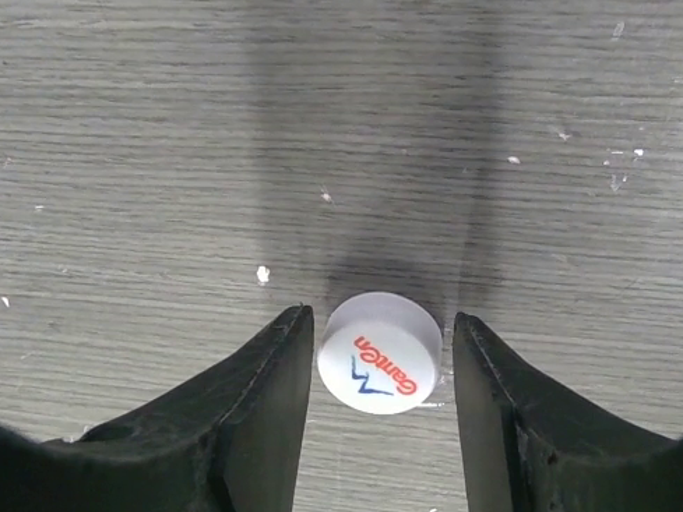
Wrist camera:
[request] Camera-to-point at (x=309, y=293) range (centimeters)?
[reply] 16.1 centimeters
[request] Camera-to-point at (x=150, y=350) range (centimeters)?
[reply] 18.2 centimeters
[request] Camera-to-grey wood-grain worktop @ (x=76, y=131) range (centimeters)?
[reply] 15.2 centimeters
[request] Camera-to-point at (x=113, y=290) range (centimeters)?
[reply] 17.3 centimeters
[request] Camera-to-point at (x=376, y=484) range (centimeters)?
[reply] 19.0 centimeters
[request] Camera-to-small round white plastic cap @ (x=380, y=359) range (centimeters)?
[reply] 15.0 centimeters
